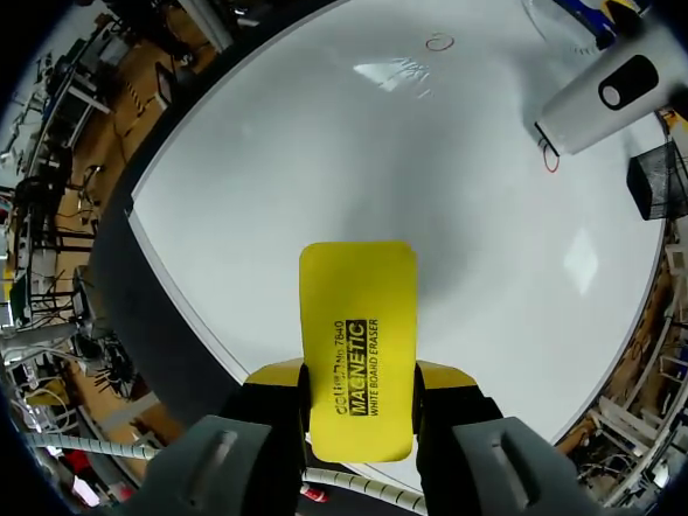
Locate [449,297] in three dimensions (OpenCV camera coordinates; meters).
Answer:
(0.078, 0.030, 0.171)

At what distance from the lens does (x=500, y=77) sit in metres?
0.16

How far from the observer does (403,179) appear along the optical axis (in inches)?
6.94

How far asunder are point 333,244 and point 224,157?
172 millimetres

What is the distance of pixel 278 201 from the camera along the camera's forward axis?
0.616 feet

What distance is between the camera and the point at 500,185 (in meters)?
0.17

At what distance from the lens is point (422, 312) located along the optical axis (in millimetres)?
174

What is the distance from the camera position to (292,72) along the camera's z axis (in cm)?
18.9

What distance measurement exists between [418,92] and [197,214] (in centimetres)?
22.8

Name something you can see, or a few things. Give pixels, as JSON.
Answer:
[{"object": "black mesh holder", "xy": [657, 181]}]

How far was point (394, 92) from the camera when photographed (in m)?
0.18

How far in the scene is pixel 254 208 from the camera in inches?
7.49

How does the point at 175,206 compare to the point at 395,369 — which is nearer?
the point at 395,369

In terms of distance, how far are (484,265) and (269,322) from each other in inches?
6.91

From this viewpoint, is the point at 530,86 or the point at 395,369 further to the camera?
the point at 530,86

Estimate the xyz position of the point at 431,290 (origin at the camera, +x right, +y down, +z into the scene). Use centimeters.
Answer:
(6.5, 2.4, 17.3)

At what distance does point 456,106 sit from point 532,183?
0.10m
